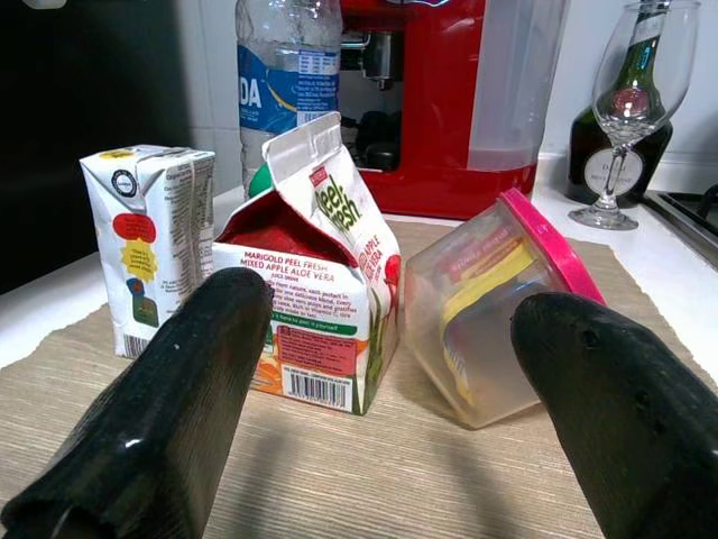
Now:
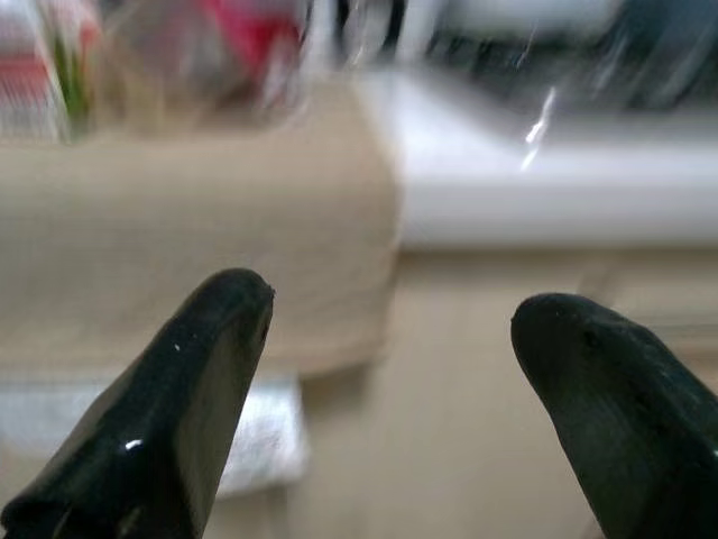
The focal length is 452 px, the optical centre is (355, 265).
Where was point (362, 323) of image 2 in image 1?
out of view
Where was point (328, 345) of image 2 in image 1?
out of view
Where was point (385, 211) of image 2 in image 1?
out of view
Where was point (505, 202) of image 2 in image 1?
out of view
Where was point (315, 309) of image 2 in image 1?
out of view
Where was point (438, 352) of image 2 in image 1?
out of view
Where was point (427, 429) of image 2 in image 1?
out of view
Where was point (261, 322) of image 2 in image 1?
on the gripper
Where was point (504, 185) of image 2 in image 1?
out of view
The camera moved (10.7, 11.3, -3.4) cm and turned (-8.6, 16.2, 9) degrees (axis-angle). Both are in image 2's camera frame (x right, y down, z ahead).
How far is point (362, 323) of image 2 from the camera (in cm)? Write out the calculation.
Match in image 1: out of view, so can't triangulate
Estimated depth ≈ 22.7 cm
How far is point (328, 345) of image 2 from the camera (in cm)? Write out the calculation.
Match in image 1: out of view, so can't triangulate
Estimated depth ≈ 23.2 cm
